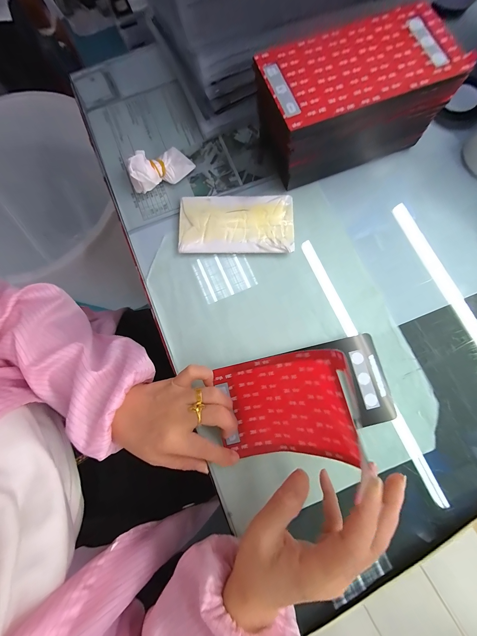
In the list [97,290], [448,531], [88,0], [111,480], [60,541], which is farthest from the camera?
[88,0]

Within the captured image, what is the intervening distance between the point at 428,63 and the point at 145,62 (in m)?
0.42

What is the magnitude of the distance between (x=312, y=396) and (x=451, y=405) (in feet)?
0.61

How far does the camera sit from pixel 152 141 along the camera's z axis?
1.175 feet

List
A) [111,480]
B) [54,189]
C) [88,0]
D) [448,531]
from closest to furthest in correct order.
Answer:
[448,531] → [111,480] → [54,189] → [88,0]

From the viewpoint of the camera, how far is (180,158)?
0.35m

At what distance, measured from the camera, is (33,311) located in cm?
27.6

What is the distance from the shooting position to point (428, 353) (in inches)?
11.71

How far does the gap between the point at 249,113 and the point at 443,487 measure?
52.2 cm

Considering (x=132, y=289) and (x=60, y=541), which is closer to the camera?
(x=60, y=541)

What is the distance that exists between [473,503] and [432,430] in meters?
0.08

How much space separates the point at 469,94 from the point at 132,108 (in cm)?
49.2

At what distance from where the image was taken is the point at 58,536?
0.20 m

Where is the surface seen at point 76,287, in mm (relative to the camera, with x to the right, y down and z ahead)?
(-385, -73, 583)

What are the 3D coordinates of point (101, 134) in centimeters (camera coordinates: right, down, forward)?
(-20.3, -27.2, 36.4)

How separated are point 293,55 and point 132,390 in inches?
15.67

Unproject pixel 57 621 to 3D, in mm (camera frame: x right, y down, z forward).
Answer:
(-125, 210, 170)

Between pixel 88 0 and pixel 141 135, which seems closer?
pixel 141 135

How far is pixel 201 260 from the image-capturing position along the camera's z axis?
1.053 feet

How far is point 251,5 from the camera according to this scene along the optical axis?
25.3cm

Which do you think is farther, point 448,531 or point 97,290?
point 97,290

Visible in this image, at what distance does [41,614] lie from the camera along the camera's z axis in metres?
0.17

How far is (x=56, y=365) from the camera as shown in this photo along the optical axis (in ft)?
0.86
